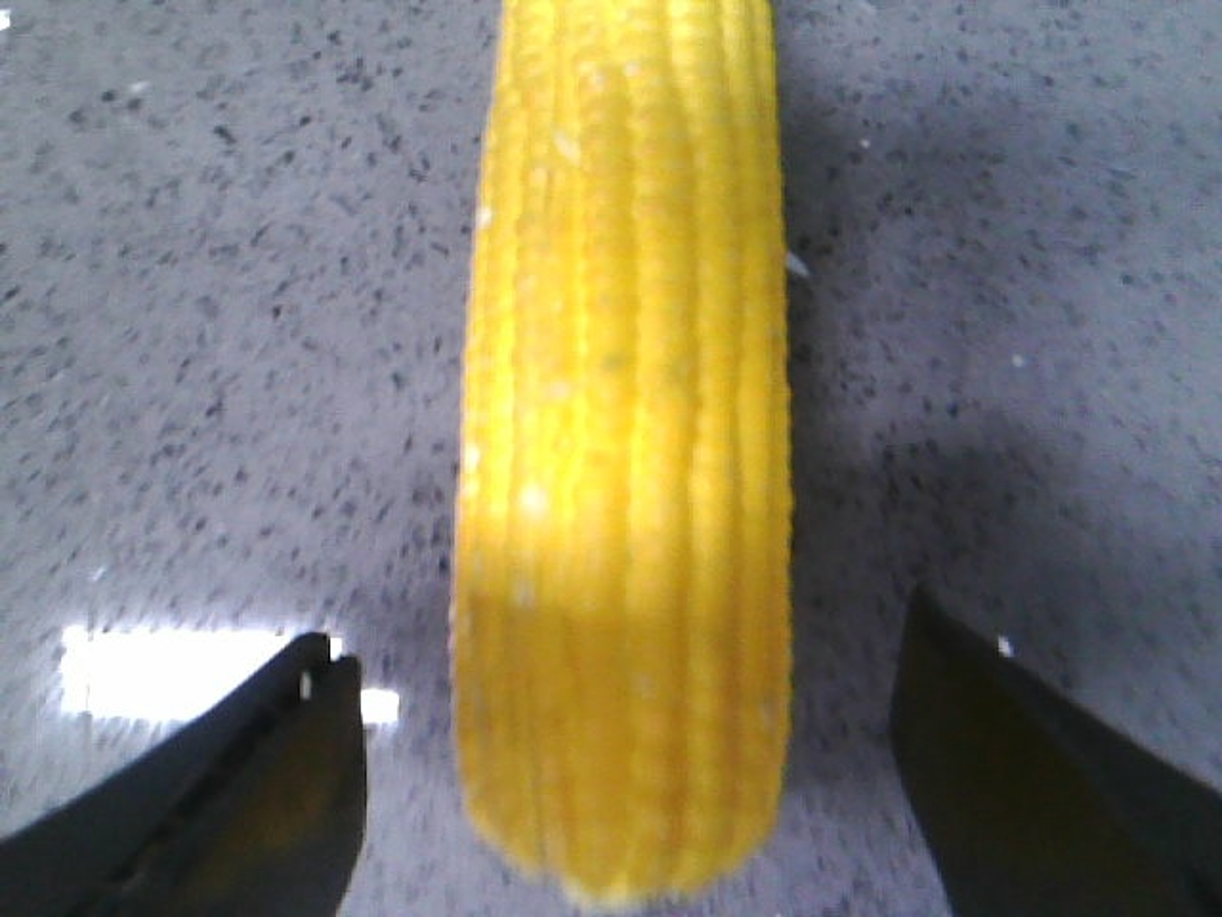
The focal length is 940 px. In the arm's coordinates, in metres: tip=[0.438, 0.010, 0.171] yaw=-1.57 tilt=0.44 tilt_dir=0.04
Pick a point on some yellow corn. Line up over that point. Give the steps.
Yellow corn: at (621, 621)
Where the gripper would land: (629, 682)
Error right in the image ≈ -0.001 m
Error up in the image ≈ 0.008 m
Image right, in the arm's axes = (cos(yaw), sin(yaw)) = (cos(-1.57), sin(-1.57)) = (0.001, -1.000)
Image up, in the arm's axes = (-sin(yaw), cos(yaw)) = (1.000, 0.001)
Move = error right × image right + error up × image up = -0.001 × (0.001, -1.000) + 0.008 × (1.000, 0.001) = (0.008, 0.001) m
Target = tip + move = (0.438, 0.010) + (0.008, 0.001) = (0.446, 0.011) m
Length of the move = √(0.008² + 0.001²) = 0.008 m
Already lined up (within 0.02 m)? 0.008 < 0.02, so yes
